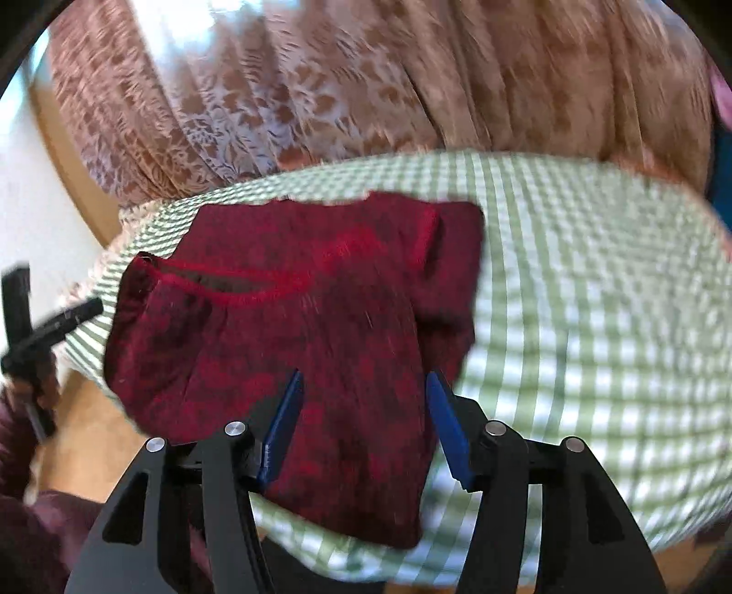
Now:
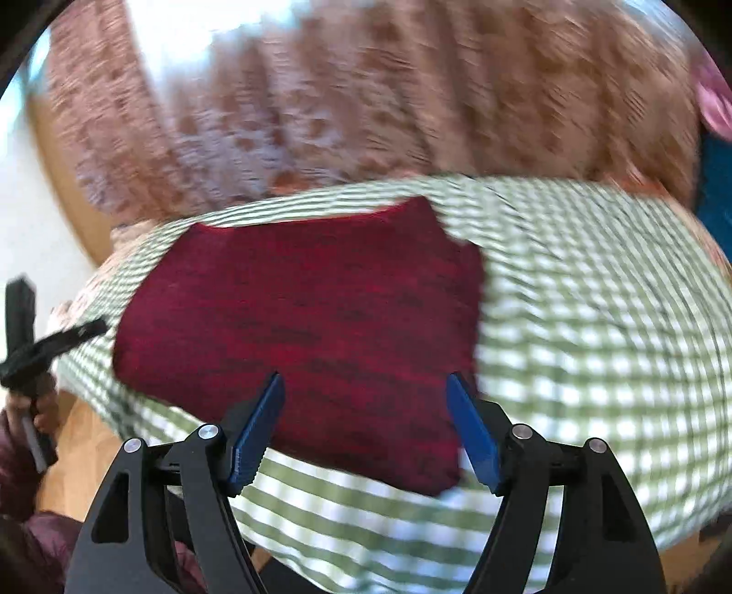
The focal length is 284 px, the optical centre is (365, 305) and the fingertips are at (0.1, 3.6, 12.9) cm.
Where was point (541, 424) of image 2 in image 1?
[540, 410]
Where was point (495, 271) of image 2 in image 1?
[500, 250]
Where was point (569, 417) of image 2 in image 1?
[570, 404]
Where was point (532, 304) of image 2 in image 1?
[538, 284]
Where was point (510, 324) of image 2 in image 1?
[513, 303]
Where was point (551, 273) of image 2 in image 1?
[559, 256]
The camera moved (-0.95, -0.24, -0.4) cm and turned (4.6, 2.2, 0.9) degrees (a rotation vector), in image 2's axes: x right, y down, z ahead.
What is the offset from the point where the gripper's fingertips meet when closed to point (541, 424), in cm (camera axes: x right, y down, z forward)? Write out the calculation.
Match in image 1: (540, 410)
Lens distortion: too large to triangulate
Depth: about 15.8 cm
Right of the camera: about 12.3 cm
Down from the camera: about 8.4 cm
Offset = (right, down, depth) - fingertips = (12.3, 8.4, 15.8) - (0.1, 3.6, 12.9) = (12.2, 4.8, 2.9) cm
Is that point where the fingertips would close? no
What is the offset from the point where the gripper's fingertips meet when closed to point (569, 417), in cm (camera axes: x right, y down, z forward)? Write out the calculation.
Match in image 1: (570, 404)
Lens distortion: too large to triangulate
Depth: about 15.7 cm
Right of the camera: about 15.0 cm
Down from the camera: about 8.3 cm
Offset = (right, down, depth) - fingertips = (15.0, 8.3, 15.7) - (0.1, 3.6, 12.9) = (14.9, 4.7, 2.8) cm
Is that point where the fingertips would close? no
